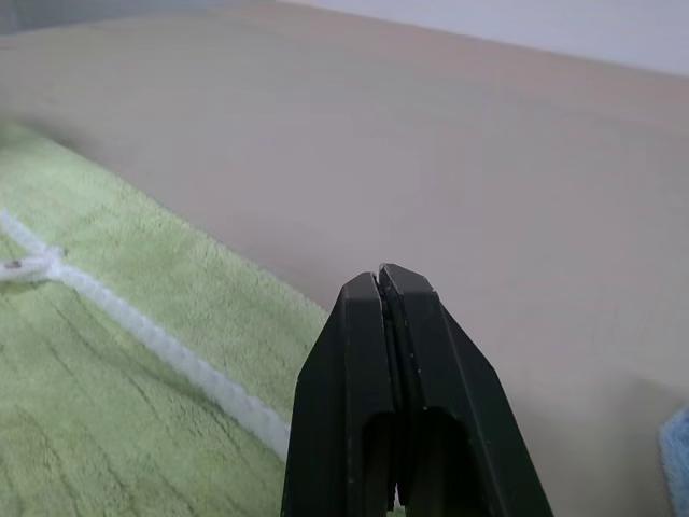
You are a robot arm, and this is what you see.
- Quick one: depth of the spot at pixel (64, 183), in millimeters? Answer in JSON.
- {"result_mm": 263}
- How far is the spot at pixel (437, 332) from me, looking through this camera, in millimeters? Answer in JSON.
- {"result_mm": 68}
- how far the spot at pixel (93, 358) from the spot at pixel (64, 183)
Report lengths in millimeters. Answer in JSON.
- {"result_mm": 156}
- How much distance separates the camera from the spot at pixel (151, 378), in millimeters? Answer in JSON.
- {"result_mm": 150}
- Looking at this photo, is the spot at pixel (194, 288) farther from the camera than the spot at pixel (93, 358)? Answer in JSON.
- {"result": true}
